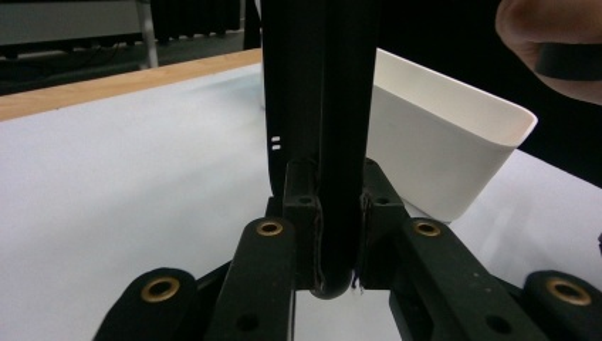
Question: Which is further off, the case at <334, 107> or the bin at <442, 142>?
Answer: The bin.

